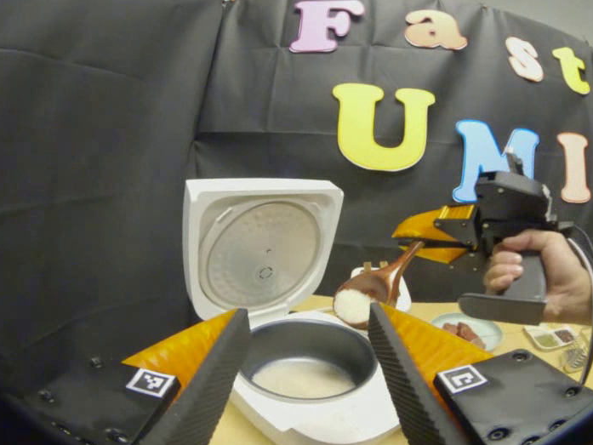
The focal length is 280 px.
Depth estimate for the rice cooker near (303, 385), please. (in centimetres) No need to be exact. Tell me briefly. 39 centimetres or so.
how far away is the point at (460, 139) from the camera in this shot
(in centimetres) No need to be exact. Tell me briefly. I'd estimate 77 centimetres.
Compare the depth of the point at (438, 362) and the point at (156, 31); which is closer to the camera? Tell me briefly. The point at (438, 362) is the nearer one.
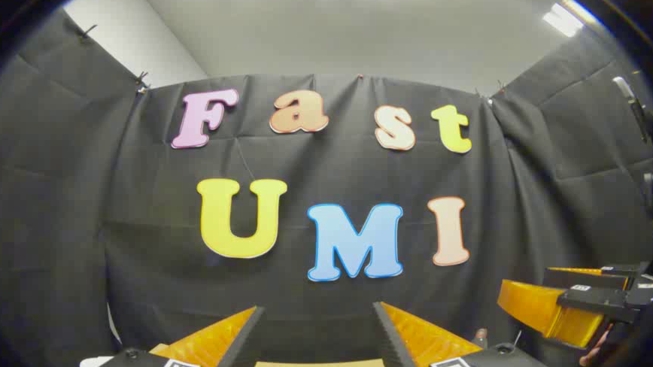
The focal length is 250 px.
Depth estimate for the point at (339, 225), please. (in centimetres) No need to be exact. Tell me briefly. 87 centimetres or so.
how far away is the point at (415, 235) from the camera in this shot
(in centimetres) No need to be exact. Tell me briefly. I'd estimate 86 centimetres.
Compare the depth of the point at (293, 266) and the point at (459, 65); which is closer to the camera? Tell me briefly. The point at (293, 266) is the nearer one.
